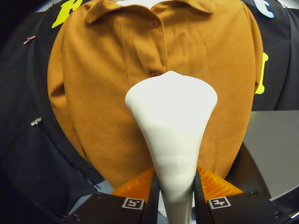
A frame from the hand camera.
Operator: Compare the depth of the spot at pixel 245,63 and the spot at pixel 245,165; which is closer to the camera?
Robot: spot at pixel 245,63
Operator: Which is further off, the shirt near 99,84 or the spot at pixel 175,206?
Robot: shirt near 99,84
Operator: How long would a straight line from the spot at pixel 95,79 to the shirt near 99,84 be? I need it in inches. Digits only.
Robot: 0.5
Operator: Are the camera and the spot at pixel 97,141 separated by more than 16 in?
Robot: no
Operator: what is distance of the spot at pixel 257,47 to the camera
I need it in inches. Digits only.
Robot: 5.9
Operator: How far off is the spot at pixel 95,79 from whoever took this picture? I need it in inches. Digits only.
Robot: 8.0
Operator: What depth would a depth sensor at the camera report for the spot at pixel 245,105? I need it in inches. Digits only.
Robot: 7.5
